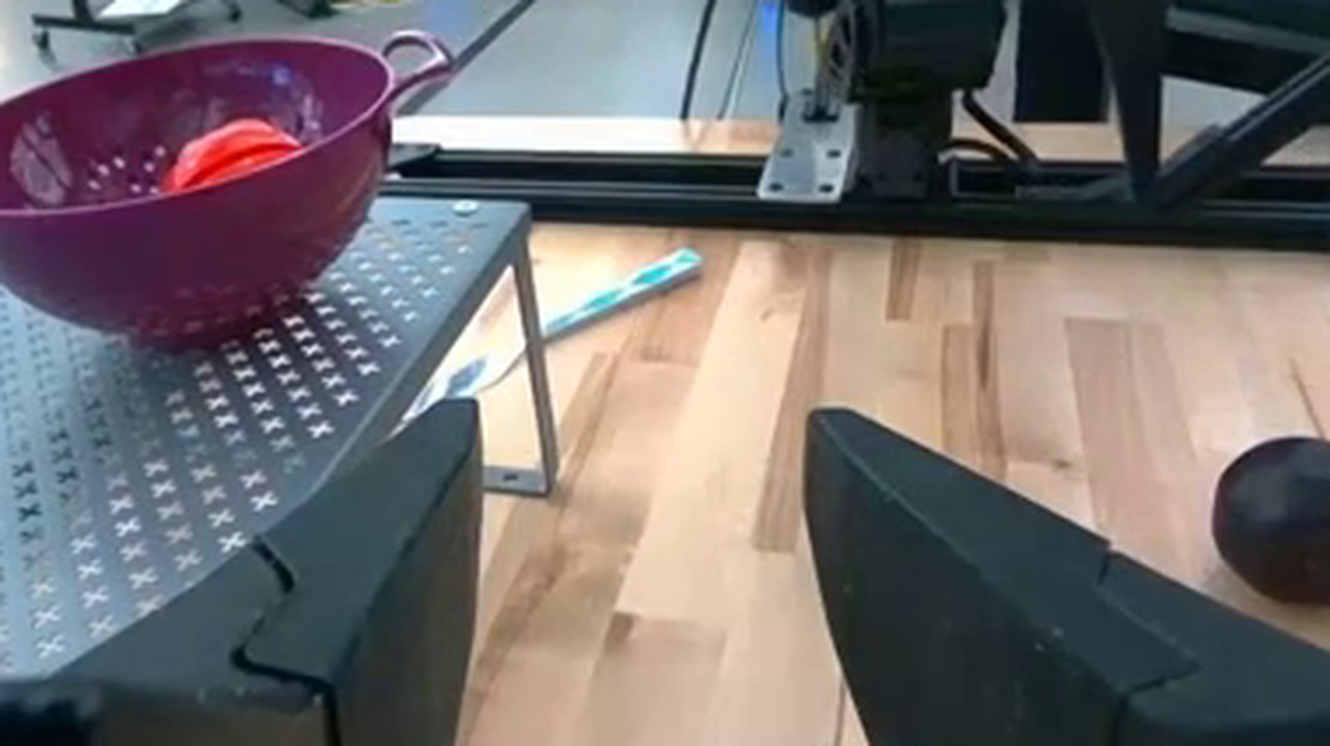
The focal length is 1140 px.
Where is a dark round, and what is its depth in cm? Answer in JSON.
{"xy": [1307, 520], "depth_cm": 37.8}
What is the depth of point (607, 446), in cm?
52.3
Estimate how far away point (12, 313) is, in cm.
40.7
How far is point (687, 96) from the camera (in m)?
2.963
